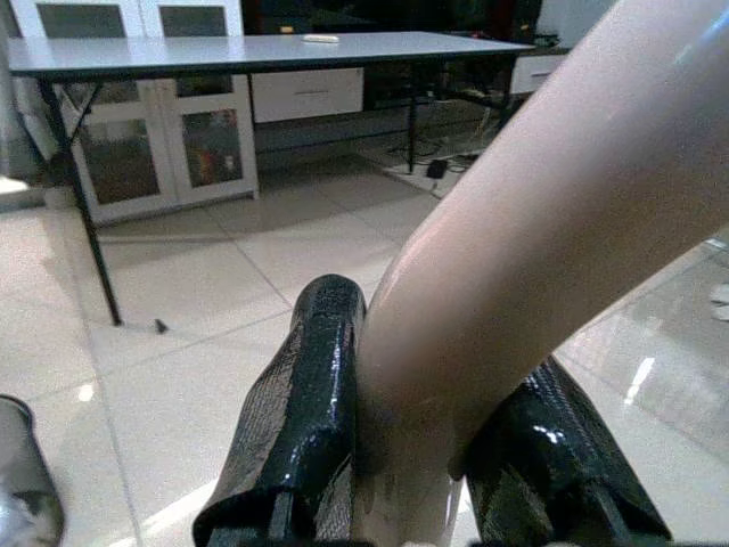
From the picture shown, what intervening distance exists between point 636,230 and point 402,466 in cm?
4.8

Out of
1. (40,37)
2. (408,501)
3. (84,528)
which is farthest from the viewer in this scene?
(40,37)

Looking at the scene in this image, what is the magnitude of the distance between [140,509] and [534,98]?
1.01 m

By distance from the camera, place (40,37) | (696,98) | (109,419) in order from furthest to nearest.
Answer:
(40,37) → (109,419) → (696,98)

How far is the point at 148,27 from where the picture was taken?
1487mm

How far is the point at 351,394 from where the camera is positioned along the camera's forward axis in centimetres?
6.0

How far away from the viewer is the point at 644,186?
60mm

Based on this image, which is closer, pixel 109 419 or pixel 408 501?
pixel 408 501

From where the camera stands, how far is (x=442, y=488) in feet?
0.25

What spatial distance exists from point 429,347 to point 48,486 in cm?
95.2

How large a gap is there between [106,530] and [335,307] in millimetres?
987

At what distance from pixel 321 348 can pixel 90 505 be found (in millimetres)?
1029

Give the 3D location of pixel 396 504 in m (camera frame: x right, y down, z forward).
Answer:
(0.006, 0.039, 0.076)

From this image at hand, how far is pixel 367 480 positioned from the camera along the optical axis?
73mm

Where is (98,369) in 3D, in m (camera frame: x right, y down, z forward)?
(-0.648, 0.242, 1.130)

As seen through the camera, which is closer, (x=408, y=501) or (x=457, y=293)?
(x=457, y=293)

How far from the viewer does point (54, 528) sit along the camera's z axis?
78.5cm

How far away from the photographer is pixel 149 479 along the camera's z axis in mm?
900

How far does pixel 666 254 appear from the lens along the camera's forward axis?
6.8cm

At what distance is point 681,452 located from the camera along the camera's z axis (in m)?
0.97

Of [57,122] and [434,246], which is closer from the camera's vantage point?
[434,246]

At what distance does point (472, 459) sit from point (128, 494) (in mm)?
1011

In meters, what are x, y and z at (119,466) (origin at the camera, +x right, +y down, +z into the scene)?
(-0.486, 0.390, 0.918)
